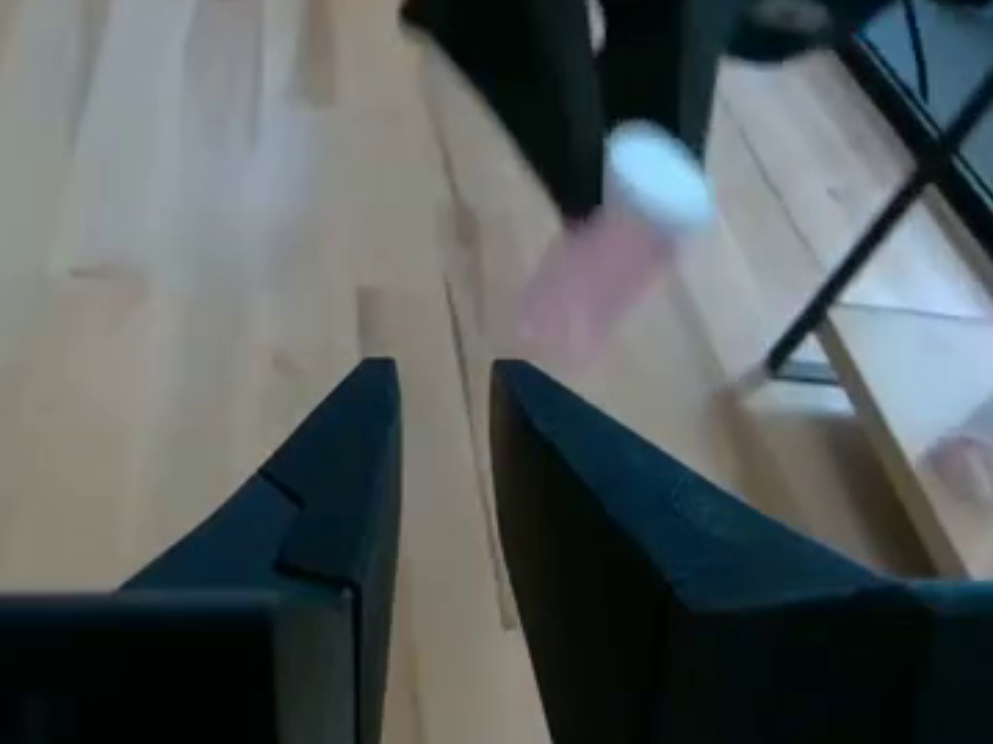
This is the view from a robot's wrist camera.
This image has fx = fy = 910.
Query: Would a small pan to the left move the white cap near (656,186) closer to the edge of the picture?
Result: yes
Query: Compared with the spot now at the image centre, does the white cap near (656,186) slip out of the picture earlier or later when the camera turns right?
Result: later
